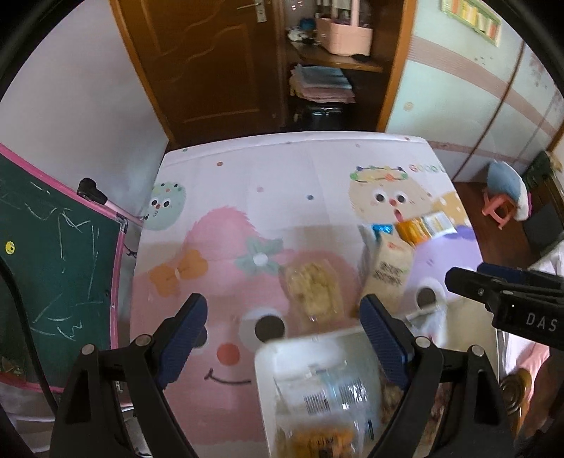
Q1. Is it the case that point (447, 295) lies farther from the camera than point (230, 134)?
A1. Nope.

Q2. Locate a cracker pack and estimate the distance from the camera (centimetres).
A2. (388, 270), 27.0 cm

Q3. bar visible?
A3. Yep.

